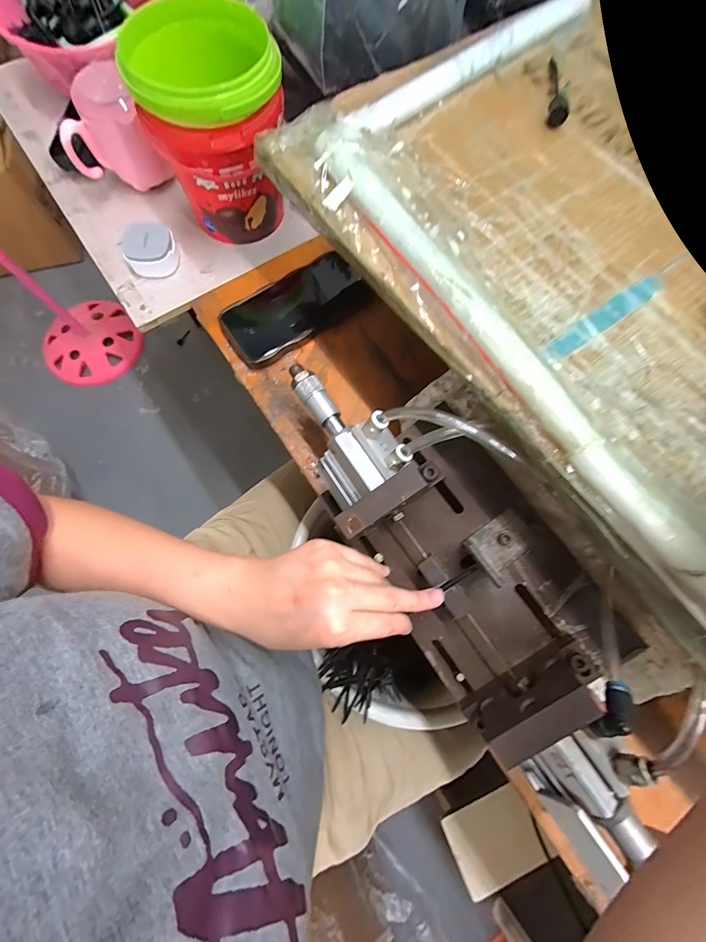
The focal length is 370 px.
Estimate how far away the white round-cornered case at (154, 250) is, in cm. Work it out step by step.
Edge pixels: (121, 251), (179, 251)
Actual size ≈ 6.7 cm
Apparent size = 179 − 121 = 58 px
Depth = focal length × actual size / apparent size = 370 × 6.7 / 58 = 42.7 cm
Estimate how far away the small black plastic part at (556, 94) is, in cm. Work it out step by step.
Edge pixels: (553, 56), (550, 129)
Actual size ≈ 6.1 cm
Apparent size = √((553 − 550)² + (129 − 56)²) = 73 px
Depth = focal length × actual size / apparent size = 370 × 6.1 / 73 = 30.9 cm
